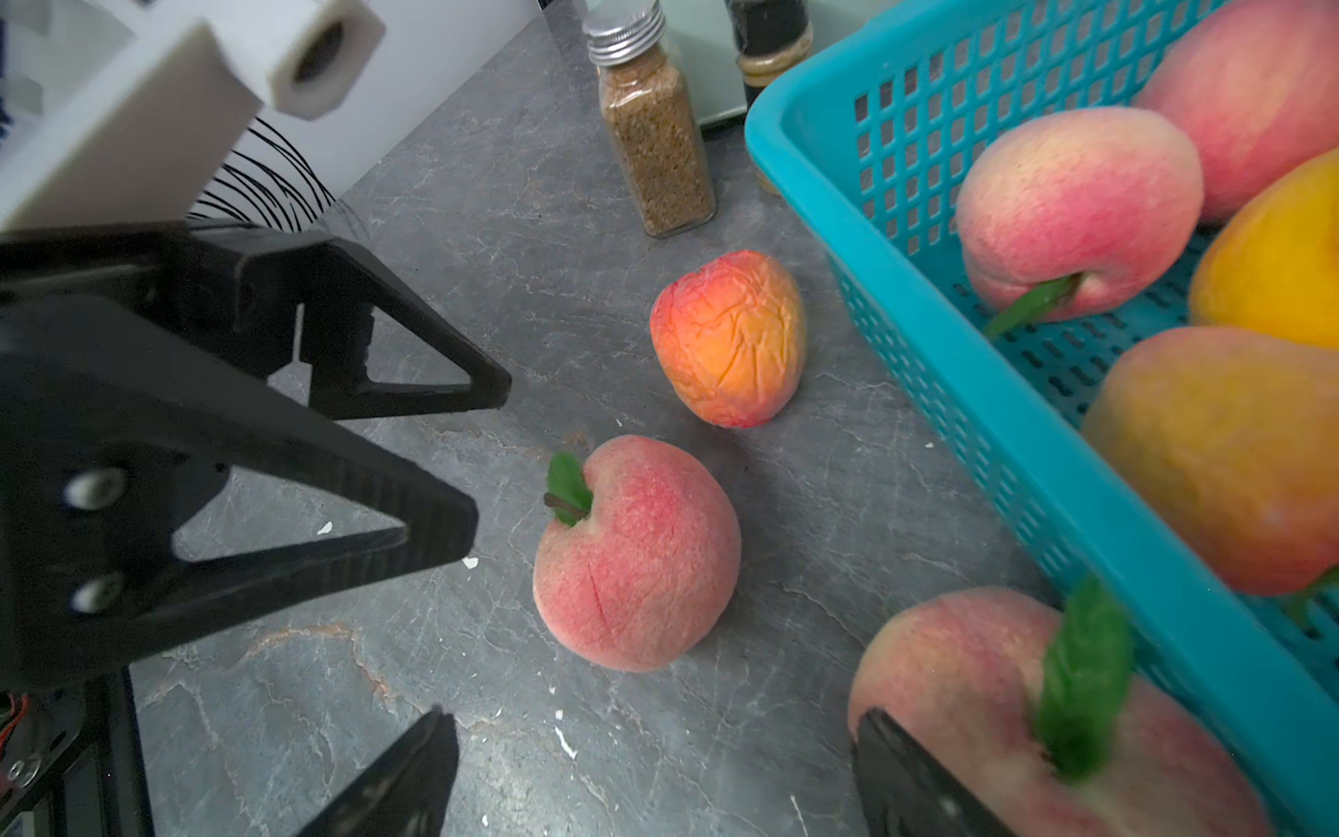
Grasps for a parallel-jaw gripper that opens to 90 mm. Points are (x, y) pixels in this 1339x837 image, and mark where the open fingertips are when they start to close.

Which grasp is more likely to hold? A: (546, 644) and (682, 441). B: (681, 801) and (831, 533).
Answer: A

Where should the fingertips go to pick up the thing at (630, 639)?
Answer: [[561, 662], [709, 453]]

